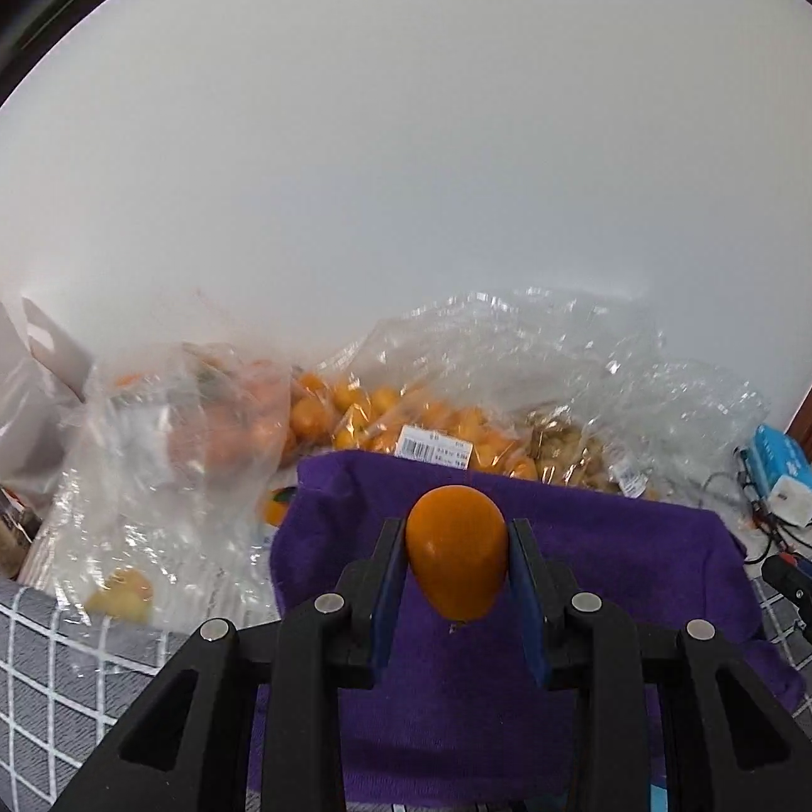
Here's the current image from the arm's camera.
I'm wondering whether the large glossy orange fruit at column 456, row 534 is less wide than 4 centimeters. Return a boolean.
true
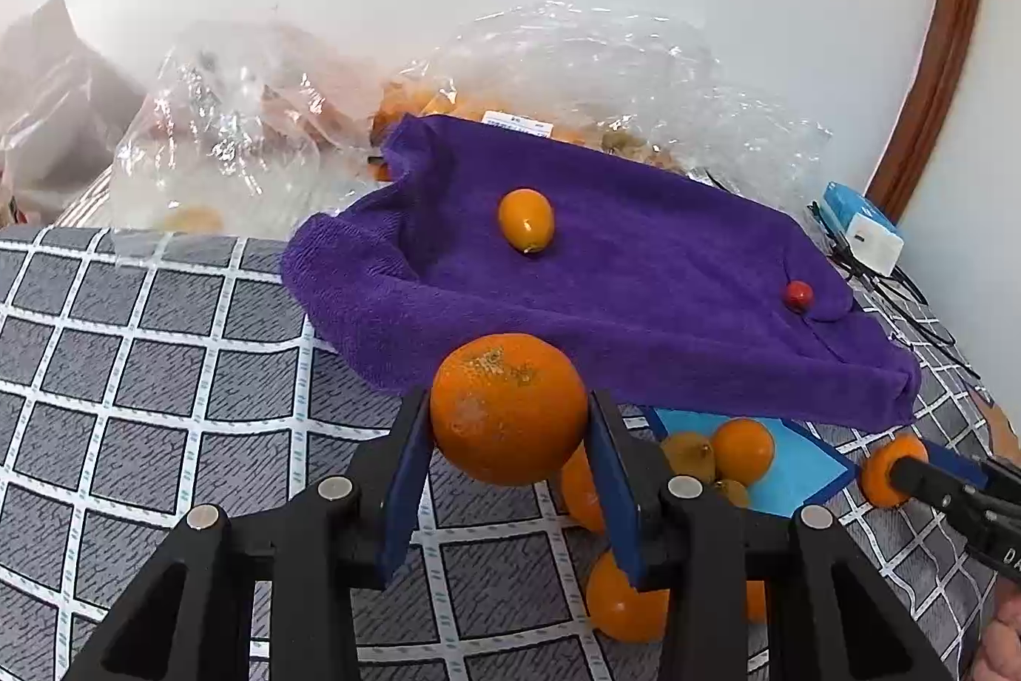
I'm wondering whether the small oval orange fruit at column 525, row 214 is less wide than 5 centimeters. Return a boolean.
true
